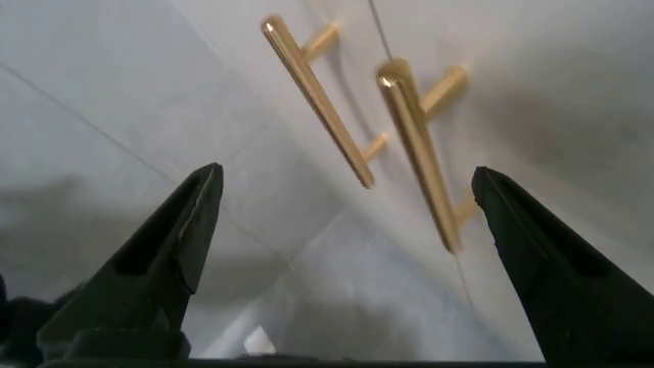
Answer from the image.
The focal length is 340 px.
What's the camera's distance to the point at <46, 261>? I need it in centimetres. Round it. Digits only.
55
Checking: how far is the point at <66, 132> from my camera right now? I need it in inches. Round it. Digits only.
18
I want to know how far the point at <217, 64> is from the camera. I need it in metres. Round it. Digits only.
0.52
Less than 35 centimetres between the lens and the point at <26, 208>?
No
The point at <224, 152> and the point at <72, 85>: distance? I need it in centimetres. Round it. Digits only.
24
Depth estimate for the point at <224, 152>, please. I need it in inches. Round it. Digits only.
24
